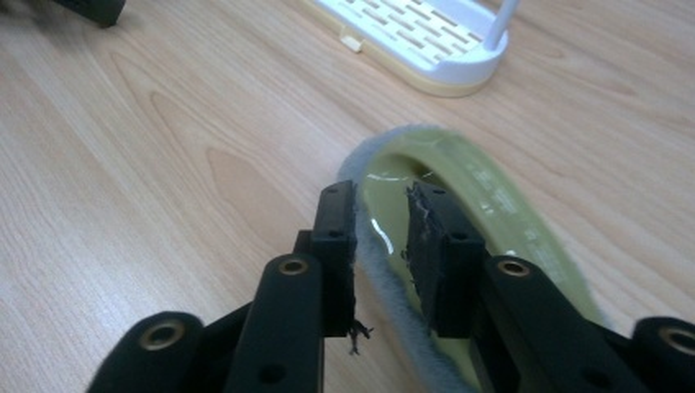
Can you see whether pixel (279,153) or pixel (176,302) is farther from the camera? Pixel (279,153) lies farther out.
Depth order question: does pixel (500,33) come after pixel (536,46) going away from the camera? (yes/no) no
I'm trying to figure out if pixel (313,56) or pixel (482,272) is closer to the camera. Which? Pixel (482,272), it seems.
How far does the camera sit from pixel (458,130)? Its depth is about 0.209 m.
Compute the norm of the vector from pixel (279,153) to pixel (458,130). About 0.104 m apart.
